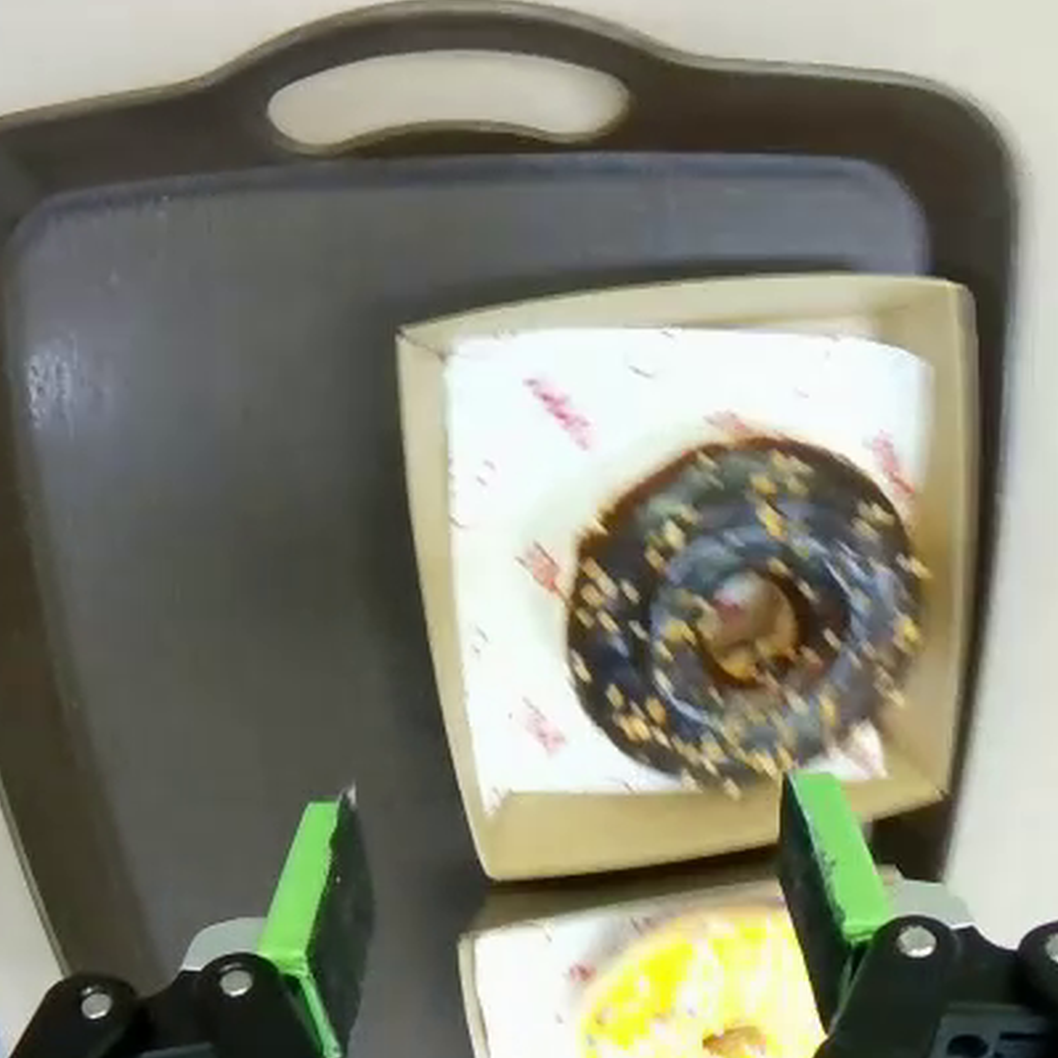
**Question:** After a quarter turn clockwise of the image, which of the dark chocolate donut at pixel (775,521) or the yellow donut at pixel (698,1024) lies closer to the right edge? Format: JSON
**Answer:** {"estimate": "the dark chocolate donut"}

**Question:** To centre the yellow donut at pixel (698,1024) in a zoomed-in view, which direction should the view window pan, left or right? Format: JSON
**Answer:** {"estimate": "right"}

